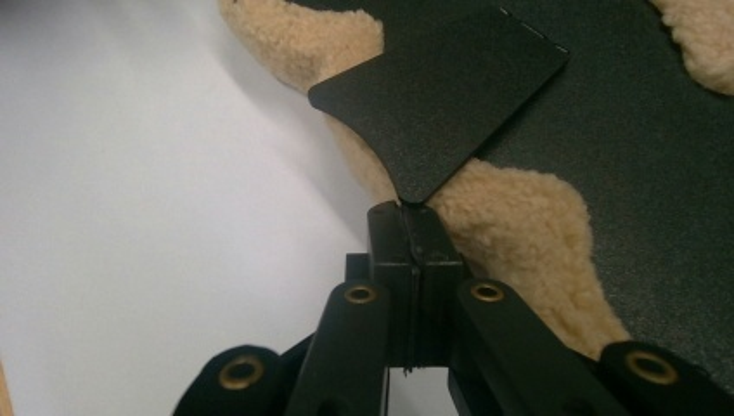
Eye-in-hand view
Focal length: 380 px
Operator: Which is further off, the fleece at <511, 226> or pixel <168, 238>? Tell me briefly.
Robot: Pixel <168, 238> sits farther back.
Operator: What's the camera depth reading for pixel <418, 118>? Tell me briefly.
Robot: Its depth is about 0.089 meters.
Operator: Tell me the distance between the camera and pixel <487, 203>. Tell me briefly.
Robot: Depth: 0.084 meters.
Operator: Distance of pixel <646, 136> from the lens? Tell me briefly.
Robot: 0.101 meters.
Operator: Distance, pixel <487, 203> to the fleece at <511, 226>? Tell me briefly.
Robot: About 0.012 meters.
Operator: Between pixel <19, 75> and pixel <582, 32>, which is nearer the lens? Tell me briefly.
Robot: Pretty sure it's pixel <582, 32>.
Operator: Can you measure pixel <35, 278> to pixel <168, 238>? Tell me briefly.
Robot: Estimated: 0.052 meters.
